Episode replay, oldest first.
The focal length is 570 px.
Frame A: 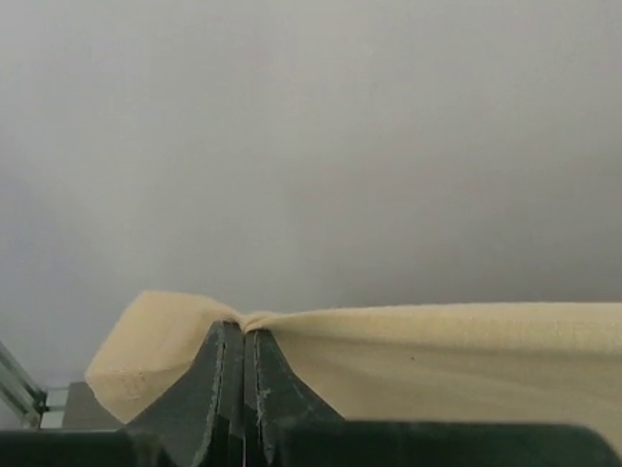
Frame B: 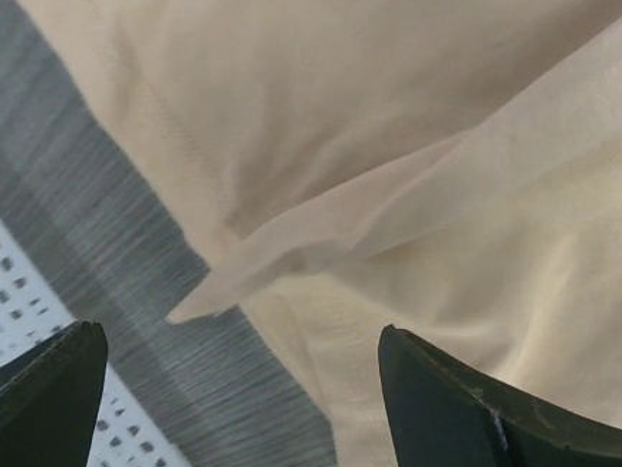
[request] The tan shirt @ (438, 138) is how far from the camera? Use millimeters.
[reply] 171 millimeters
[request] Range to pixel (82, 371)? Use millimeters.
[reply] 123 millimeters
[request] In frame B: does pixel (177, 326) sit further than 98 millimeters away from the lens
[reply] yep
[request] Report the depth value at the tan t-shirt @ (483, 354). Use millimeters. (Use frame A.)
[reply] 150 millimeters
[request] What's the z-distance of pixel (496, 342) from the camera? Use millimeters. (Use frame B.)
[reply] 183 millimeters
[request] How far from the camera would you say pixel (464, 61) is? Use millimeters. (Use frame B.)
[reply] 161 millimeters
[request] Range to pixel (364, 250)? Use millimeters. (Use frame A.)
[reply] 497 millimeters
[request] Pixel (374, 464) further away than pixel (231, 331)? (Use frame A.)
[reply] nope
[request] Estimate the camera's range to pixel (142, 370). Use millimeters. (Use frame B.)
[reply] 241 millimeters
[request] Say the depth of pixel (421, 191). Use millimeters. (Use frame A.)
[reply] 448 millimeters
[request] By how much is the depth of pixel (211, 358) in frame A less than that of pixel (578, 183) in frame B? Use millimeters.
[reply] 51 millimeters
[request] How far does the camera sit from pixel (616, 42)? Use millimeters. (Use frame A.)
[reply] 368 millimeters
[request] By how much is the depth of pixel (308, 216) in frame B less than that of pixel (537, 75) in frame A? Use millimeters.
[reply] 202 millimeters
